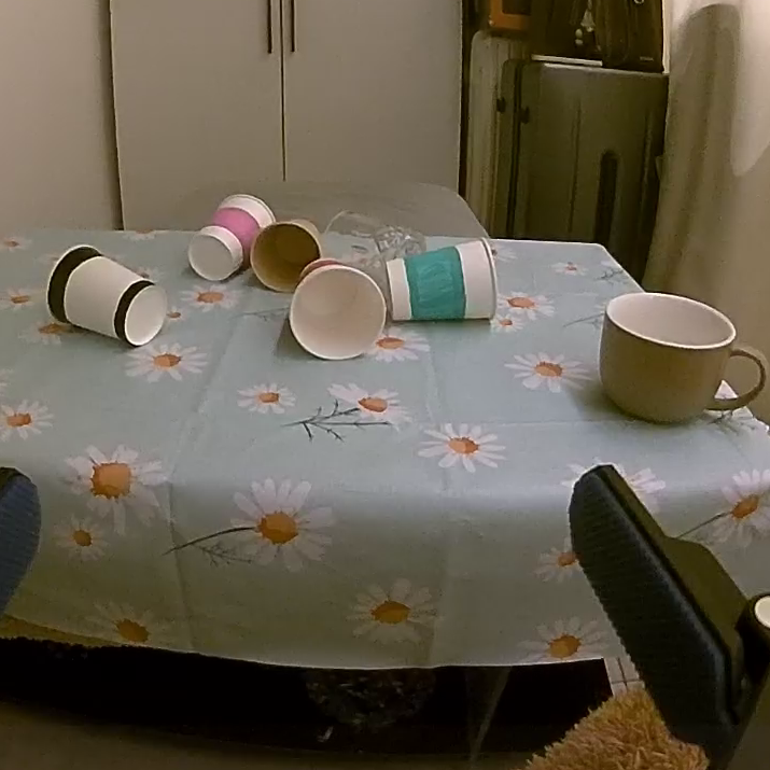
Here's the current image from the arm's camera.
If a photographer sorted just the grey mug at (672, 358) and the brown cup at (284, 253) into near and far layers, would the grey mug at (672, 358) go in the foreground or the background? the foreground
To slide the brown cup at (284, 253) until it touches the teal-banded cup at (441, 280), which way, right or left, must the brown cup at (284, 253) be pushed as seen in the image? right
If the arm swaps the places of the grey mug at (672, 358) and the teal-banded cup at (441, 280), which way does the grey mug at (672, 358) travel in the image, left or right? left
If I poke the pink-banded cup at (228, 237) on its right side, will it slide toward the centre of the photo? no
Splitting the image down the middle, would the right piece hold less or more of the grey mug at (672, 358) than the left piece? more
